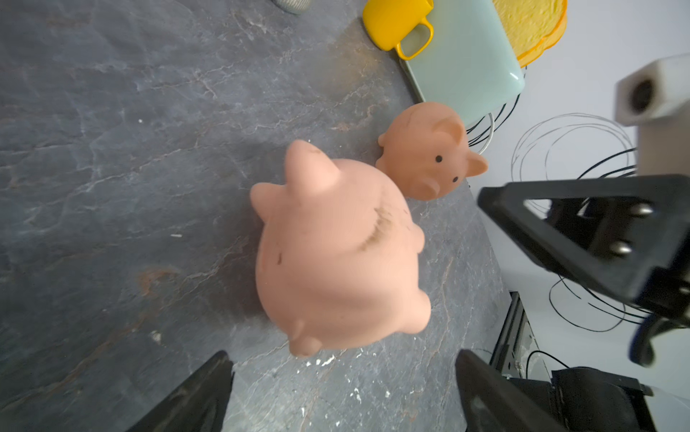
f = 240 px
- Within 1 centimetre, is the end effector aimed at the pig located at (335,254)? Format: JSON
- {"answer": false}
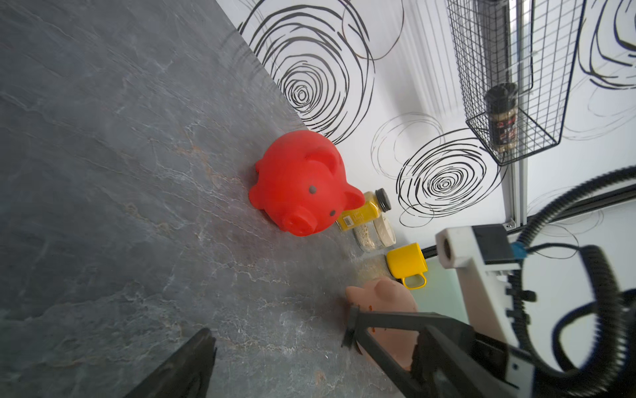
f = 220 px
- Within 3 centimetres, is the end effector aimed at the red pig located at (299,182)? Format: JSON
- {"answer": true}
